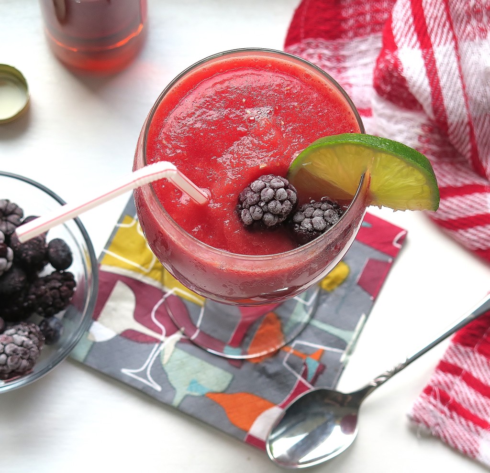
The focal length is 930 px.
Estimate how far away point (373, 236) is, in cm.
48.1
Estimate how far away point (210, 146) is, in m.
0.374
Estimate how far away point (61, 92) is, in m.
0.495
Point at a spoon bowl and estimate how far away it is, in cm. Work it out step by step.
Pixel: (314, 428)
Edge pixels: (271, 457), (358, 395)
Size in the image = √((358 - 271)² + (457 - 395)²) = 107 px
Real size ≈ 5.3 cm
Distance = focal length · real size / size in the image = 930 · 5.3 / 107 = 46.1 cm
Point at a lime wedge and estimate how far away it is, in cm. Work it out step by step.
Pixel: (360, 158)
Edge pixels: (293, 161), (436, 183)
Size in the image = √((436 - 293)² + (183 - 161)²) = 145 px
Real size ≈ 5.6 cm
Distance = focal length · real size / size in the image = 930 · 5.6 / 145 = 35.9 cm
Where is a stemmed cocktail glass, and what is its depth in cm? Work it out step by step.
Pixel: (244, 274)
Edge pixels: (227, 52), (253, 355)
Size in the image = √((253 - 227)² + (355 - 52)²) = 304 px
Real size ≈ 12.6 cm
Distance = focal length · real size / size in the image = 930 · 12.6 / 304 = 38.5 cm
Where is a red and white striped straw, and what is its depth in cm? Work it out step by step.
Pixel: (112, 193)
Edge pixels: (15, 231), (184, 176)
Size in the image = √((184 - 15)² + (231 - 176)²) = 178 px
Real size ≈ 6.5 cm
Distance = focal length · real size / size in the image = 930 · 6.5 / 178 = 34.0 cm
